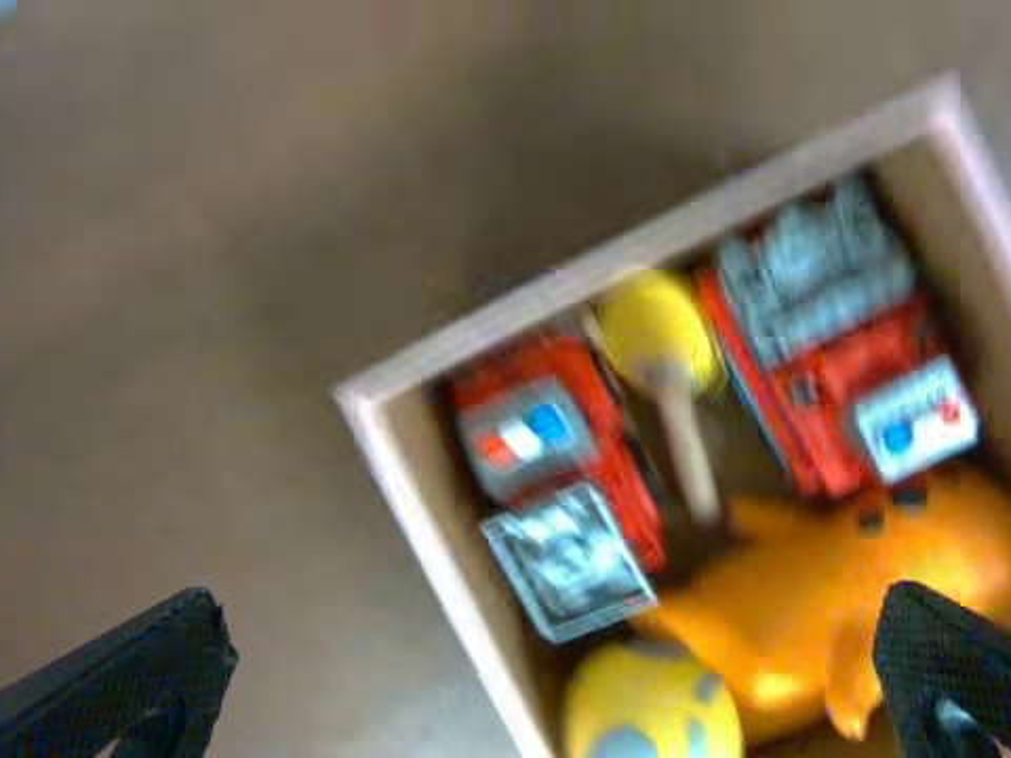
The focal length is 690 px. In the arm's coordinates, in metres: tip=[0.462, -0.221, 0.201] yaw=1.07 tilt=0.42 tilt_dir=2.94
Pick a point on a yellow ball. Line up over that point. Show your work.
Yellow ball: pixel (647, 697)
Spot straight below the gripper: (608, 450)
Error right in the picture ~ 0.016 m
Error up in the picture ~ -0.073 m
Picture right, in the arm's axes = (cos(yaw), sin(yaw)) = (cos(1.07), sin(1.07)) = (0.480, 0.877)
Picture up, in the arm's axes = (-sin(yaw), cos(yaw)) = (-0.877, 0.480)
Move = error right * picture right + error up * picture up = 0.016 * (0.480, 0.877) + (-0.073) * (-0.877, 0.480) = (0.072, -0.021) m
New position = tip + move = (0.462, -0.221) + (0.072, -0.021) = (0.534, -0.242) m
Length of the move = sqrt(0.072**2 + (-0.021)**2) = 0.075 m
Lined up to begin with (within 0.02 m)? 0.075 >= 0.02, so no
